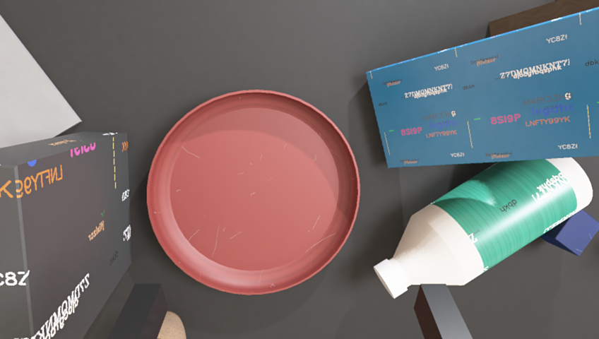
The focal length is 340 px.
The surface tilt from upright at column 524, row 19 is 0 deg.
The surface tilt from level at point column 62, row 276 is 90 deg.
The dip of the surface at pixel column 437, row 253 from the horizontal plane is 43 deg.
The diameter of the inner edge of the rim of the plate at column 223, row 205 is 16.7 cm.
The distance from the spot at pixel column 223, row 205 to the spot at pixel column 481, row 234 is 20.7 cm.
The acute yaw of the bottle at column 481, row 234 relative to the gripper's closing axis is 30 deg.
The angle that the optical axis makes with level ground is 75 deg.
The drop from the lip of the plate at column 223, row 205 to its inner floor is 1.6 cm.
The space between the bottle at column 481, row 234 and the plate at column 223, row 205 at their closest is 3.3 cm.
